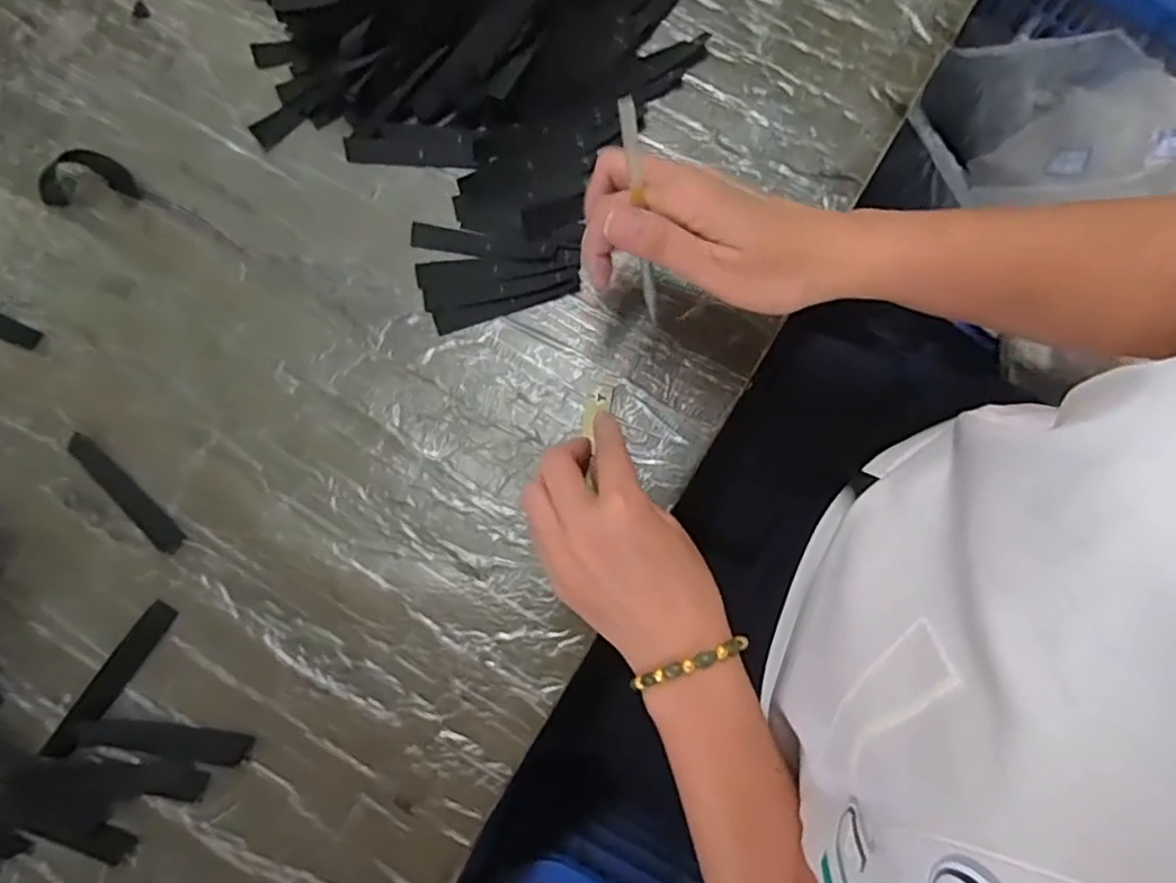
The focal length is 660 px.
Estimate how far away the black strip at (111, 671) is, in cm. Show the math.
Endpoints: (168, 605), (53, 757)
Physical size ≈ 10.5 cm
Size in the image = √((168 - 53)² + (757 - 605)²) = 191 px
Distance = focal length · physical size / size in the image = 660 · 10.5 / 191 = 36.3 cm
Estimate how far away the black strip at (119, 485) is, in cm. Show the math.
Endpoints: (73, 434), (178, 548)
Physical size ≈ 9.0 cm
Size in the image = √((178 - 73)² + (548 - 434)²) = 155 px
Distance = focal length · physical size / size in the image = 660 · 9.0 / 155 = 38.3 cm
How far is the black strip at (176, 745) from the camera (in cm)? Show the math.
Endpoints: (76, 728), (249, 751)
Physical size ≈ 9.4 cm
Size in the image = √((249 - 76)² + (751 - 728)²) = 175 px
Distance = focal length · physical size / size in the image = 660 · 9.4 / 175 = 35.5 cm
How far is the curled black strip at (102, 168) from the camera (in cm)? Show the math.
Endpoints: (39, 192), (137, 182)
Physical size ≈ 6.3 cm
Size in the image = √((137 - 39)² + (192 - 182)²) = 99 px
Distance = focal length · physical size / size in the image = 660 · 6.3 / 99 = 42.0 cm
